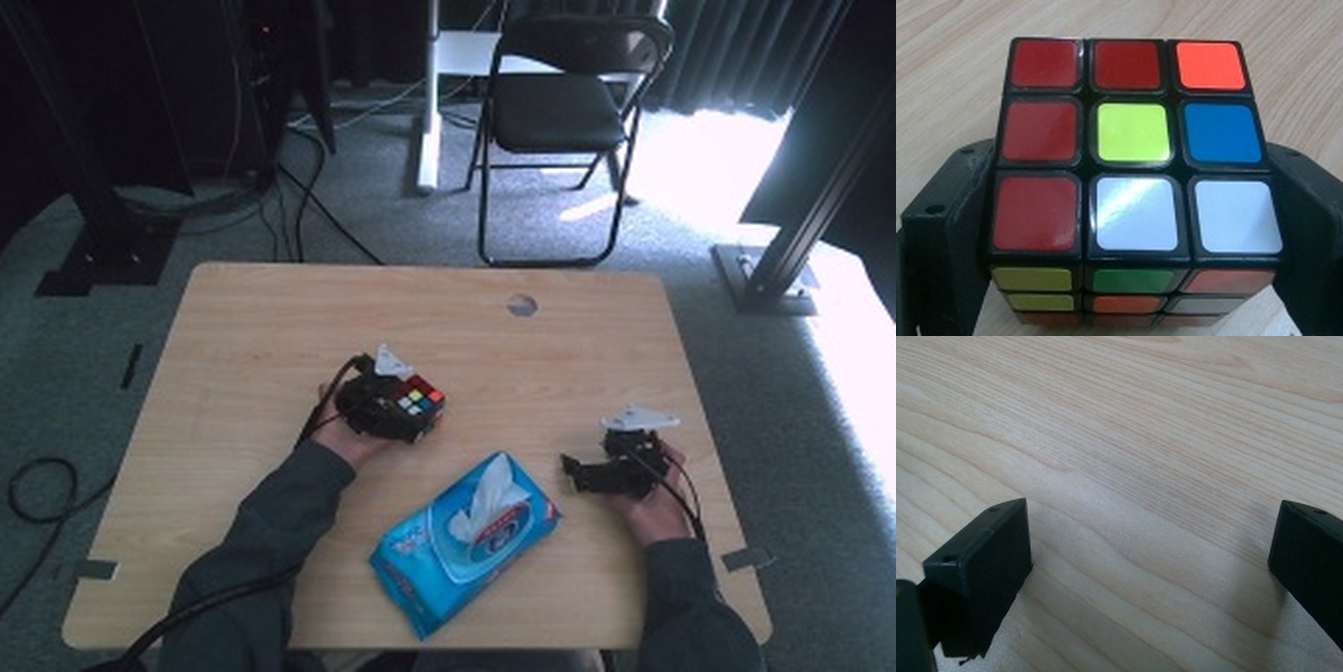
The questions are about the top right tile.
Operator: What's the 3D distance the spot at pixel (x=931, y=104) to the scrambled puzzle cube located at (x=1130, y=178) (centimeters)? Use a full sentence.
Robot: The straight-line distance between the spot at pixel (x=931, y=104) and the scrambled puzzle cube located at (x=1130, y=178) is 10.8cm.
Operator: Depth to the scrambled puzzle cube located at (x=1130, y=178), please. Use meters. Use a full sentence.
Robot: The scrambled puzzle cube located at (x=1130, y=178) lies at roughly 0.084m from the camera.
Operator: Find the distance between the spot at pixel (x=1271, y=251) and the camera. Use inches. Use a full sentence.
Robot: The spot at pixel (x=1271, y=251) lies at roughly 3.2in from the camera.
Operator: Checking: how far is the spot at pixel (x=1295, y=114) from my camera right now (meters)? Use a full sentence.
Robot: From where the picture was taken, the spot at pixel (x=1295, y=114) is about 0.173m away.
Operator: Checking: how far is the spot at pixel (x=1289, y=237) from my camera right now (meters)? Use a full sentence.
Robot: From the viewpoint of this photo, the spot at pixel (x=1289, y=237) is 0.083m away.
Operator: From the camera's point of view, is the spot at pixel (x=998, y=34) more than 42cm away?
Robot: no
